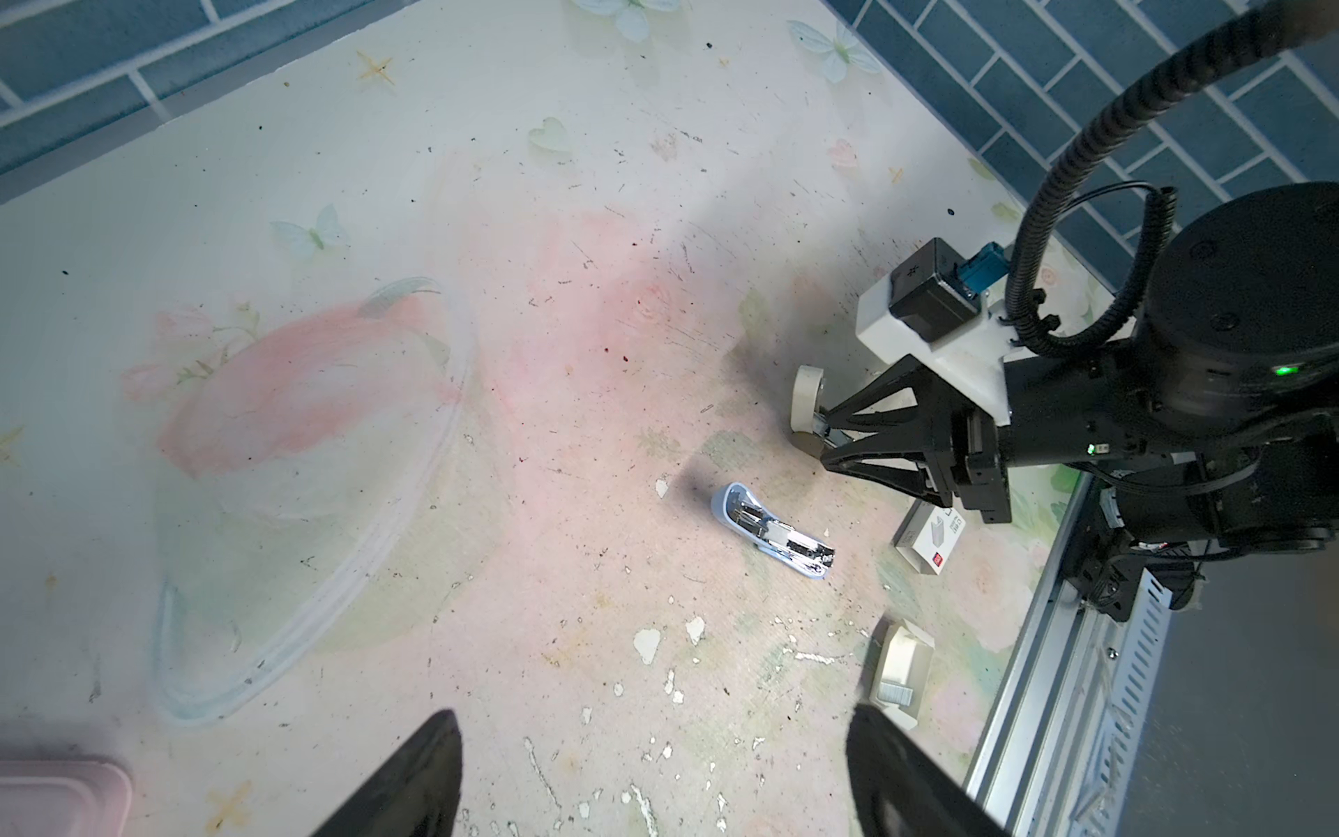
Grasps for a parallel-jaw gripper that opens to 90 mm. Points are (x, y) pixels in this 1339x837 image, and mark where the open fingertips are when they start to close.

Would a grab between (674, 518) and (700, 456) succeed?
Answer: No

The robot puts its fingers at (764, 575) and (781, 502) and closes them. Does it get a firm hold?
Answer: Yes

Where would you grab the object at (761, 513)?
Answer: [[756, 566], [777, 503]]

